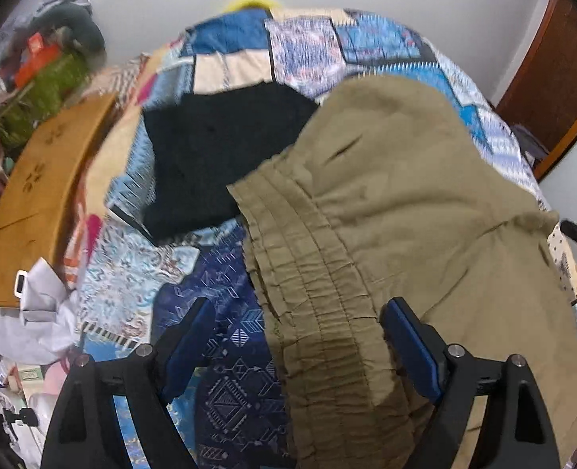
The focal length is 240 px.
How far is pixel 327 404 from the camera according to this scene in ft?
0.312

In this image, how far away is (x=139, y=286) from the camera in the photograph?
0.195 meters

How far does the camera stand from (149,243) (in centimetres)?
23.3

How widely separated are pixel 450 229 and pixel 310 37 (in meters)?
0.553

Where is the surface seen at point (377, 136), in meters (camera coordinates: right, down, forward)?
(0.073, -0.081, 0.180)

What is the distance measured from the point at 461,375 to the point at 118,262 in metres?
0.302

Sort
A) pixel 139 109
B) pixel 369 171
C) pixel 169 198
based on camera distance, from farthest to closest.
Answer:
pixel 139 109, pixel 169 198, pixel 369 171

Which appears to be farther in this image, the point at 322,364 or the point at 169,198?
the point at 169,198

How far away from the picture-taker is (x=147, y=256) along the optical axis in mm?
231

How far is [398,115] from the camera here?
0.592 ft

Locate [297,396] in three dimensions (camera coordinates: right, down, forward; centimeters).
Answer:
(0.3, 8.1, 10.3)

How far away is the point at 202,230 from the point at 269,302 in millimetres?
145

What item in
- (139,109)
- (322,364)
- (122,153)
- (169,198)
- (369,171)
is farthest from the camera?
(139,109)

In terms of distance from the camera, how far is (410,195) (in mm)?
142

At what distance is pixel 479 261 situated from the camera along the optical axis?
0.402ft

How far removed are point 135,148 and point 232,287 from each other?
272 mm

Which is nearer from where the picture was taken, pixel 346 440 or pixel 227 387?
pixel 346 440

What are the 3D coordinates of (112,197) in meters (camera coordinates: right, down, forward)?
(-0.204, -0.042, 0.226)

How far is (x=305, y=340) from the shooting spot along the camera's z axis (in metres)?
0.114

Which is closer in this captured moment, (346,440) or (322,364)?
(346,440)

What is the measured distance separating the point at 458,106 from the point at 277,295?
526 mm

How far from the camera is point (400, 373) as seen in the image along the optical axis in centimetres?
9.4

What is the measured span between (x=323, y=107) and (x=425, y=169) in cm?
13.7
